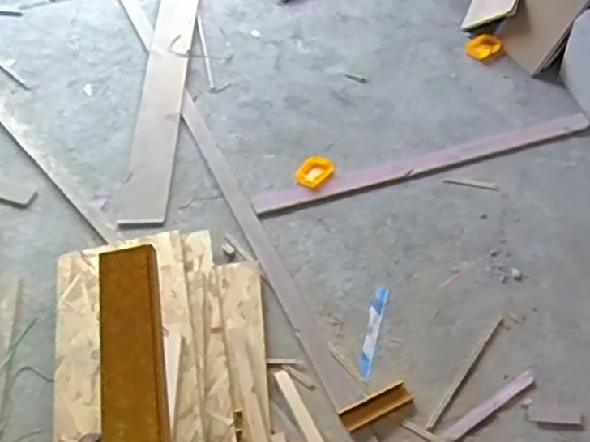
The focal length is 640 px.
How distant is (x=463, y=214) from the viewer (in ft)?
5.485

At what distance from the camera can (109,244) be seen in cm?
169.8

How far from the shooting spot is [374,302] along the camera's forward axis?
1.532m

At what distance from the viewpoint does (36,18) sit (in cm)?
237.0

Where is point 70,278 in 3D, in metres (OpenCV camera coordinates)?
(-0.546, 0.140, 1.585)

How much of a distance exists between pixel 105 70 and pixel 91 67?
0.057m

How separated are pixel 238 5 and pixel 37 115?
0.806 metres

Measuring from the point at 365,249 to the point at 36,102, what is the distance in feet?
3.978

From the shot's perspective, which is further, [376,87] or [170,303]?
[376,87]

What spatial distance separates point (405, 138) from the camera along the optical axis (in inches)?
73.45

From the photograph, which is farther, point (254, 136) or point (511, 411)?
point (254, 136)

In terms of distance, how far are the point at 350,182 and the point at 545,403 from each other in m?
0.768

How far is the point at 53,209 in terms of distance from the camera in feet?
5.902

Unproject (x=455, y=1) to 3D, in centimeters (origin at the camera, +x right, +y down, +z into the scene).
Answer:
(56.6, -77.4, 224.6)

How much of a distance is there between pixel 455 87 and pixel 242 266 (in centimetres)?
89.8

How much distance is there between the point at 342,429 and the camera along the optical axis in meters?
1.349

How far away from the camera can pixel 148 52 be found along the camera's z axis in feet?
7.249

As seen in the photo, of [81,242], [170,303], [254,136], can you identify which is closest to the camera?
[170,303]

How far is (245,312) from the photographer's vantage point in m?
1.526

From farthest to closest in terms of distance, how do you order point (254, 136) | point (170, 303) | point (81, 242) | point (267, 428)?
point (254, 136)
point (81, 242)
point (170, 303)
point (267, 428)

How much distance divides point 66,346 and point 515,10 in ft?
5.303

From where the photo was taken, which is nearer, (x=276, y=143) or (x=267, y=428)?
(x=267, y=428)

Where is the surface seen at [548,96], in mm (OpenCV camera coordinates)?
(749, -368, 1870)
